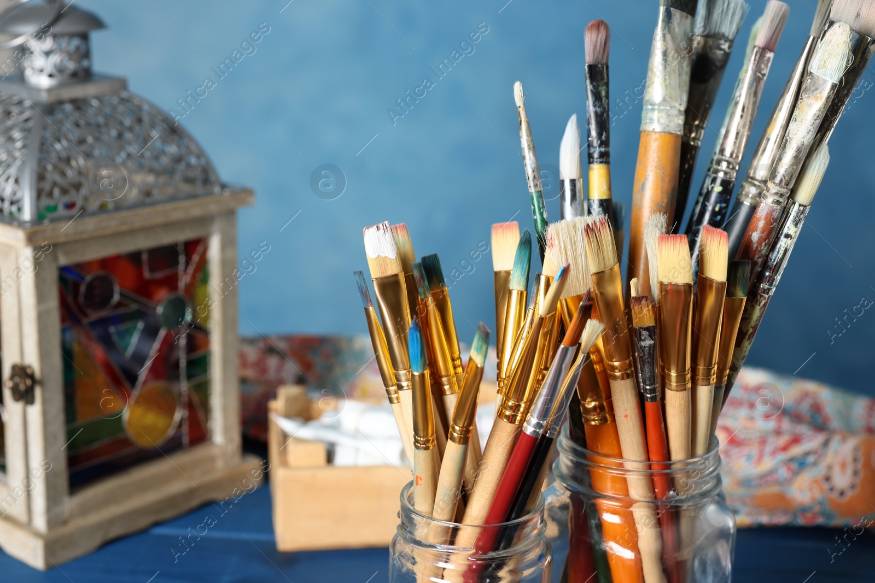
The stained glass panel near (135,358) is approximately 4 inches in width.
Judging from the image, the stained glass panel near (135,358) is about 5 inches long.
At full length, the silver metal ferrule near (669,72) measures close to 2 inches.
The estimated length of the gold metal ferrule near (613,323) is 2 inches.
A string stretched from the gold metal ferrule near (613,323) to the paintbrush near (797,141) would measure 4 inches.
